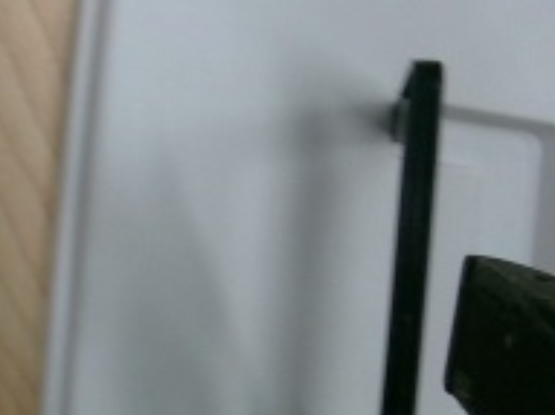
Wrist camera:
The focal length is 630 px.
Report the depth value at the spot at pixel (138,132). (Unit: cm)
about 18 centimeters
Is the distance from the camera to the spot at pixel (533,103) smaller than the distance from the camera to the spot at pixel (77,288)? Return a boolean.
false
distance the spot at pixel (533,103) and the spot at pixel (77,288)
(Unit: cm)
about 17 centimeters
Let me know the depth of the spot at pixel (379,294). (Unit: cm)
about 21 centimeters
